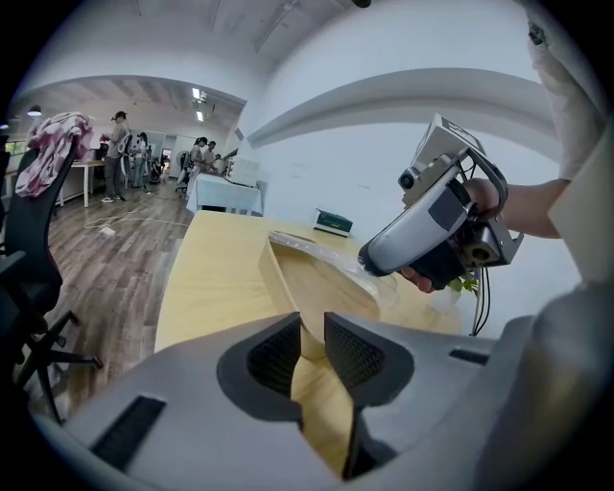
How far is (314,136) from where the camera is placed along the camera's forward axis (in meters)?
0.90

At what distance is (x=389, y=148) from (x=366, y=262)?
68.2 cm

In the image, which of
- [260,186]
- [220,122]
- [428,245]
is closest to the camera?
[428,245]

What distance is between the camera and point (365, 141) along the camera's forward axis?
0.61m

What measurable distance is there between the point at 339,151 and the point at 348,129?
137 mm

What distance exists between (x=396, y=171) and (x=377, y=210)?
18.4 centimetres

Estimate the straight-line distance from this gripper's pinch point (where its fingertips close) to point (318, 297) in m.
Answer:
0.08

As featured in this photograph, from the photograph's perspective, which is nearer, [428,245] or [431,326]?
[428,245]

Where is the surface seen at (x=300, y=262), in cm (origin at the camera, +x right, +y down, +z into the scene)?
(-1.3, 3.2, 23.4)

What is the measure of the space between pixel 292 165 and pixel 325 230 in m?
0.81

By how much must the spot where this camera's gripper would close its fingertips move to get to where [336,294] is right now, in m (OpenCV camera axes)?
(0.030, 0.019, 0.083)

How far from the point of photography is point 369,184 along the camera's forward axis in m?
0.60

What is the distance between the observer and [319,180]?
846mm

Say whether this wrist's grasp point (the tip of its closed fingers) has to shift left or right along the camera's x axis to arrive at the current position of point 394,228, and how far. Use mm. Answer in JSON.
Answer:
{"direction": "right", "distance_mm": 44}

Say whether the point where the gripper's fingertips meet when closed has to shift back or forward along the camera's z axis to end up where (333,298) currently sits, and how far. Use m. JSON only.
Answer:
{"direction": "forward", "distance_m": 0.076}

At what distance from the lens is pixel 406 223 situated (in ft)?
0.26

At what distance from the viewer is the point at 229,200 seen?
1227 mm

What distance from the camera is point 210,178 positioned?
1.13 m

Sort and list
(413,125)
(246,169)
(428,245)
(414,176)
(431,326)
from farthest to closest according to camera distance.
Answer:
1. (246,169)
2. (413,125)
3. (431,326)
4. (414,176)
5. (428,245)

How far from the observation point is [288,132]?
3.914 feet

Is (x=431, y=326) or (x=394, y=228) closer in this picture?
(x=394, y=228)

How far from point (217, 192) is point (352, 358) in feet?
4.73

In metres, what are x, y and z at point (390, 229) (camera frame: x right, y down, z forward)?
(0.050, -0.008, 0.082)

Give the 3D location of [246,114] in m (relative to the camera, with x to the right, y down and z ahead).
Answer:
(-1.016, -2.075, 1.771)

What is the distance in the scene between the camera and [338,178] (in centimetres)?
73.7

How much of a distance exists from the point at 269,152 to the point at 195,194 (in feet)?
3.10

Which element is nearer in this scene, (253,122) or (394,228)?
(394,228)
